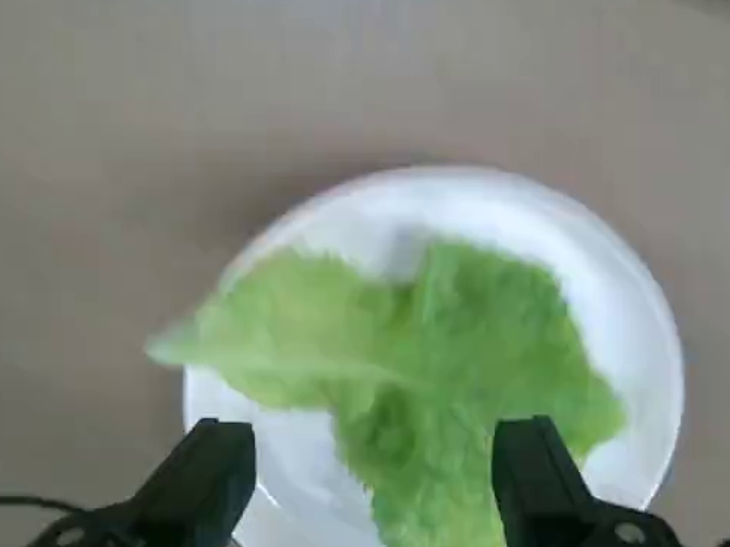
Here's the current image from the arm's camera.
A string stretched from the green lettuce leaf at 411,387 to the small round glossy white plate at 636,319 would measure 0.088 m.
Measured point to point, the surface at 375,331 and the surface at 251,319 are 0.045 m apart.
From where the picture was taken, the green lettuce leaf at 411,387 is about 0.219 m away.
The surface at 724,231 and the surface at 505,81 sit about 0.105 m from each other.
Between the surface at 65,483 and the surface at 505,318, the distance is 0.195 m.
